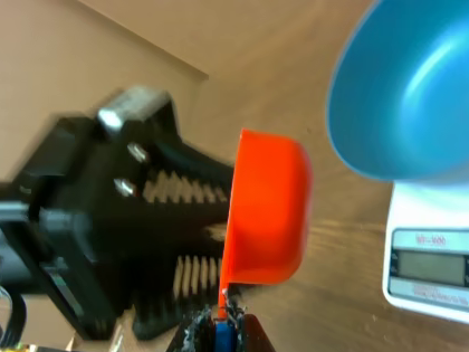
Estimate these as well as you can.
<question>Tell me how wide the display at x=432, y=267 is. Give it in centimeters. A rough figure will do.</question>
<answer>about 2 cm</answer>
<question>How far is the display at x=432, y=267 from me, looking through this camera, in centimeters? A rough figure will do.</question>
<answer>about 26 cm</answer>
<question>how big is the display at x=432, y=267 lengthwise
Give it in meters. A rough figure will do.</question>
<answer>about 0.05 m</answer>
